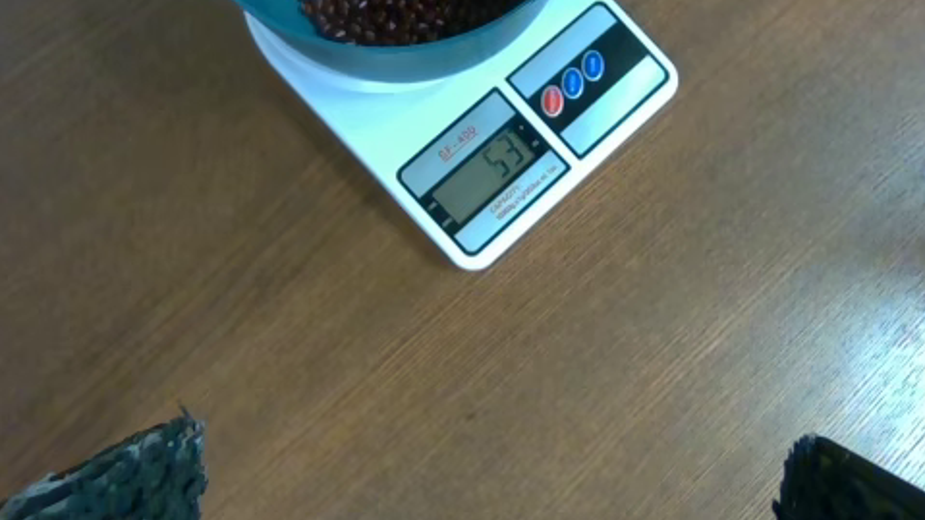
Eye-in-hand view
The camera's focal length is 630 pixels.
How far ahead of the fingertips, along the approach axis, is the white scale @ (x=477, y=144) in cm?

Approx. 23.1 cm.

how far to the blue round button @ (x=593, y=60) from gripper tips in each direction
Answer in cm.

Looks like 4.7 cm right, 1.4 cm up and 26.0 cm forward.

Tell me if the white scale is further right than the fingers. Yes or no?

no

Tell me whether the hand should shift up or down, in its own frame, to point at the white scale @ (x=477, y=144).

In the gripper frame, pointing straight at the white scale @ (x=477, y=144) requires the gripper to move down.

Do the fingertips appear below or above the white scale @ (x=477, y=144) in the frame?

The fingertips appear below the white scale @ (x=477, y=144) in the frame.

